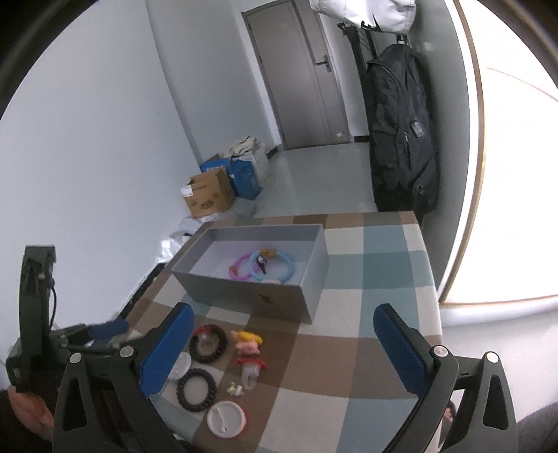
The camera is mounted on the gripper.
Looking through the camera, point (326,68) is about 172.3 cm away.
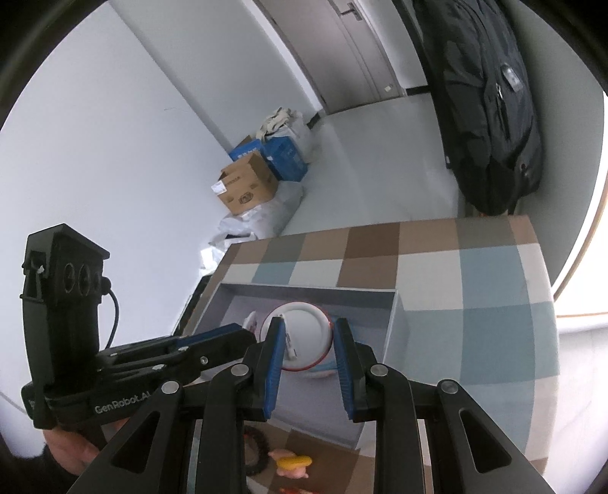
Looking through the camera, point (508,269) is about 15.3 cm away.
